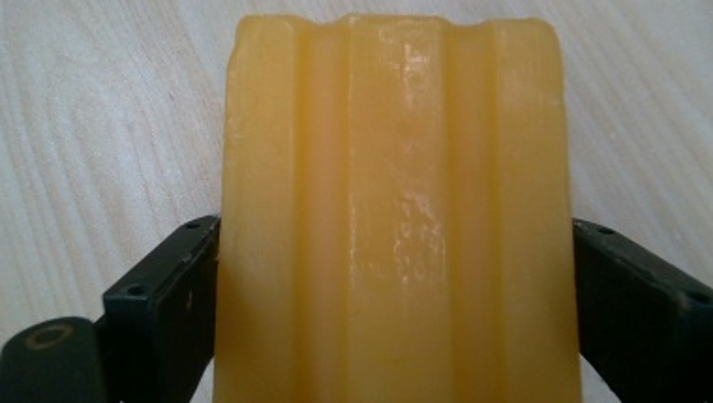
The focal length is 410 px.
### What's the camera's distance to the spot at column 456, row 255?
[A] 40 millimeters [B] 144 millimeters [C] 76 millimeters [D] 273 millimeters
[C]

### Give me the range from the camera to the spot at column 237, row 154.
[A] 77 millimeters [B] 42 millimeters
[A]

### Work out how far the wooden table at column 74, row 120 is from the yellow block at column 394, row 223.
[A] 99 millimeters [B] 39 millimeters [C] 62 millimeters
[A]

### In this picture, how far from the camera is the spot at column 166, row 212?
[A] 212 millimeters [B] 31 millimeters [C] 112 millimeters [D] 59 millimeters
[C]

